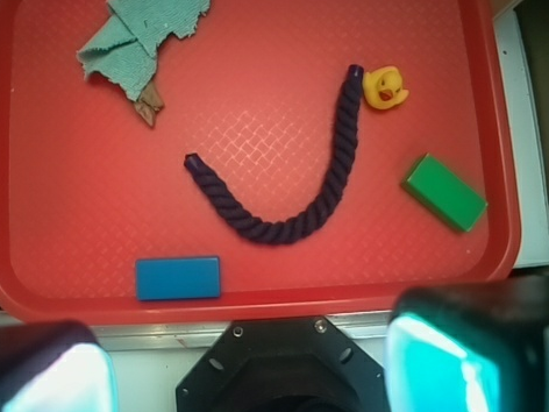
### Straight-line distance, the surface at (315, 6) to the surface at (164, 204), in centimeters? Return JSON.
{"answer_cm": 20.7}

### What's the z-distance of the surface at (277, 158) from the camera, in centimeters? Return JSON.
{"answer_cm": 31.0}

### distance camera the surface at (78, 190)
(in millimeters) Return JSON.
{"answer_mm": 301}

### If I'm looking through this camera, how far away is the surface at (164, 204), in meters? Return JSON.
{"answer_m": 0.304}

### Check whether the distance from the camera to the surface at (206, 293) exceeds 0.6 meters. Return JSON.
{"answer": false}

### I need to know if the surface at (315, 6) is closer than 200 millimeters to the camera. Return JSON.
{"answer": false}

